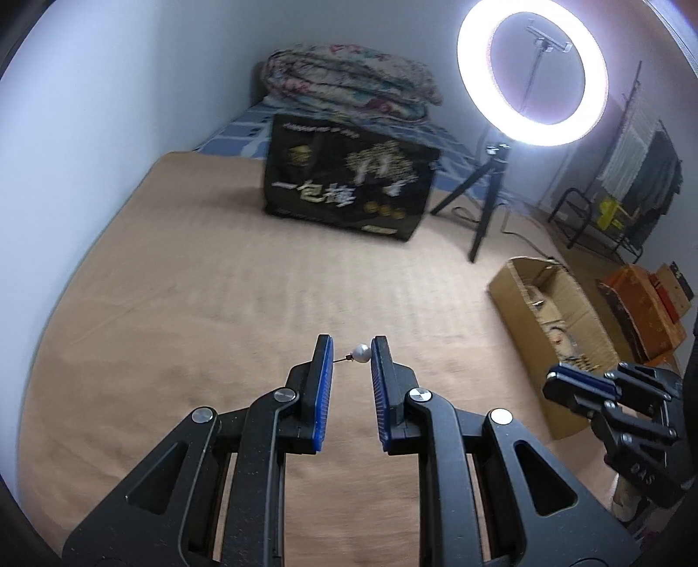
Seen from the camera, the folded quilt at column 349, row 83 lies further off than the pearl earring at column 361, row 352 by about 743 millimetres.
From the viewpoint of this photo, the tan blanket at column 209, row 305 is 250 millimetres away.
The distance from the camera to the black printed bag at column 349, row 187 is 354 millimetres.
